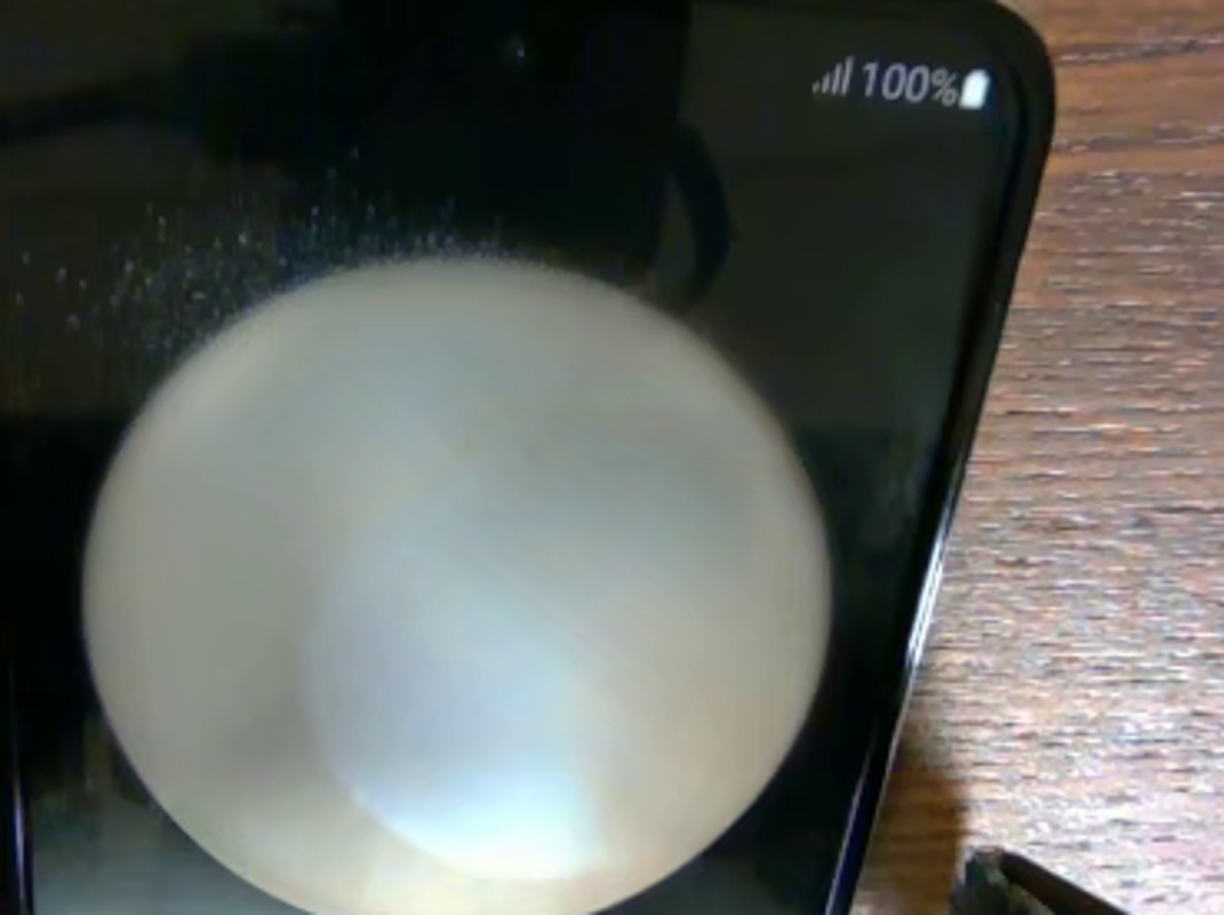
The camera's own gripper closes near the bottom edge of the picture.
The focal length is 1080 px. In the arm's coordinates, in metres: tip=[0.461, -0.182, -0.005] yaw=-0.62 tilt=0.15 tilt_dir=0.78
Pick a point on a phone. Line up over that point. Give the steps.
Phone: pixel (276, 104)
Going straight down, the gripper lands at: (454, 904)
Error right in the image ≈ -0.013 m
Error up in the image ≈ 0.066 m
Image right, in the arm's axes = (cos(yaw), sin(yaw)) = (cos(-0.62), sin(-0.62)) = (0.814, -0.581)
Image up, in the arm's axes = (-sin(yaw), cos(yaw)) = (0.581, 0.814)
Move = error right × image right + error up × image up = -0.013 × (0.814, -0.581) + 0.066 × (0.581, 0.814) = (0.028, 0.061) m
New position = tip + move = (0.461, -0.182) + (0.028, 0.061) = (0.489, -0.121) m
Length of the move = √(0.028² + 0.061²) = 0.067 m
Already lined up (within 0.02 m)? 0.067 ≥ 0.02, so no
